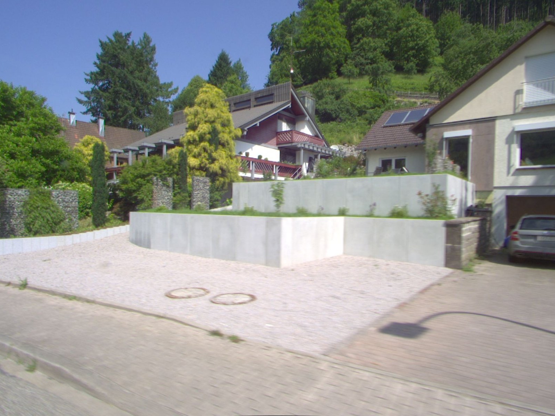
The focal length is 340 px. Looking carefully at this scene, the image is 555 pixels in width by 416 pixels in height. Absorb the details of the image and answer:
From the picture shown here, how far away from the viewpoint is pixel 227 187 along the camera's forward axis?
23.8 metres

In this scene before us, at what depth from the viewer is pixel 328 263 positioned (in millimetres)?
9075

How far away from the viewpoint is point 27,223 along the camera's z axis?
12.4 meters

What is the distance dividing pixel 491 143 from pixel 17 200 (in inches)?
737

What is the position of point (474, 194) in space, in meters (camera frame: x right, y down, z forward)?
(8.32, -0.54, 14.48)

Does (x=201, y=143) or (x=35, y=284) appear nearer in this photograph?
(x=35, y=284)

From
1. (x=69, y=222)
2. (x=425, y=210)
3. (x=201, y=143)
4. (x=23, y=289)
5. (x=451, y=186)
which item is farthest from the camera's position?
(x=201, y=143)

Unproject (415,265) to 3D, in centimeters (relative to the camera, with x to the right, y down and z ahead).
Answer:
(375, 152, 929)

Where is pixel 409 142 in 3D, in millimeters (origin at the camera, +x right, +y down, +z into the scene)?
(7805, -3742, 20284)

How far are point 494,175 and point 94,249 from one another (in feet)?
51.7

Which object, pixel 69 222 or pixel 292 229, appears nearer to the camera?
pixel 292 229

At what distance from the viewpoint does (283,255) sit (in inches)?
325

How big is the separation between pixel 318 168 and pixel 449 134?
10.4 metres

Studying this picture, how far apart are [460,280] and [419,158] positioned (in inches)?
570

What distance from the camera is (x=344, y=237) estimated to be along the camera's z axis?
10.8 m

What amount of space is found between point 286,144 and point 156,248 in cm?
1778

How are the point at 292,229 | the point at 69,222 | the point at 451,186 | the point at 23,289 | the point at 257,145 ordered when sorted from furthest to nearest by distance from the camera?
1. the point at 257,145
2. the point at 69,222
3. the point at 451,186
4. the point at 292,229
5. the point at 23,289

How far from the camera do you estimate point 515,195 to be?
14.1m

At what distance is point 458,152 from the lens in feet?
63.3

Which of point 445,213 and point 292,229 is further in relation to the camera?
point 445,213

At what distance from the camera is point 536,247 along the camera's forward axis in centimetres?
938

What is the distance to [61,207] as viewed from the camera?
516 inches

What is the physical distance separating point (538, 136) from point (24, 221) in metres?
22.5
